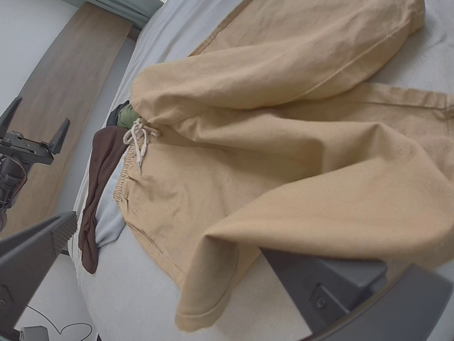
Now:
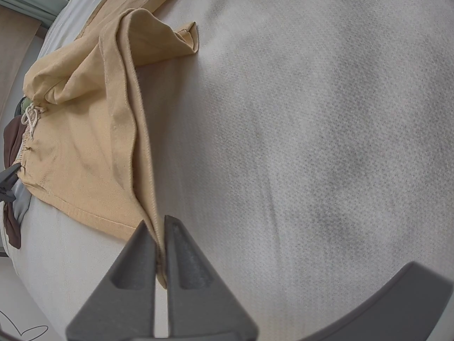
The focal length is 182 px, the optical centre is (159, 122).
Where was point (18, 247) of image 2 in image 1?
[91, 272]
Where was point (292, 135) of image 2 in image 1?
out of view
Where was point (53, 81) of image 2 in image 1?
[196, 109]
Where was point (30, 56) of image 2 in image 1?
[122, 57]
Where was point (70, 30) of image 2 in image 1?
[182, 33]
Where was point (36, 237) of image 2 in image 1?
[125, 284]
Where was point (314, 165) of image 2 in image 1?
out of view
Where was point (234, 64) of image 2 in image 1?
out of view
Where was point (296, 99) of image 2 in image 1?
out of view
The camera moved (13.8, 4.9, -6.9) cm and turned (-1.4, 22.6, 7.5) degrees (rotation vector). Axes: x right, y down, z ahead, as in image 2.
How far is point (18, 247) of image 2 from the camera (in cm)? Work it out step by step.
In image 1: (91, 272)
Lens distortion: too large to triangulate
Estimated depth: about 35.2 cm
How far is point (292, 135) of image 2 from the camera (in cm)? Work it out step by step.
In image 1: out of view, so can't triangulate
Estimated depth: about 8.3 cm
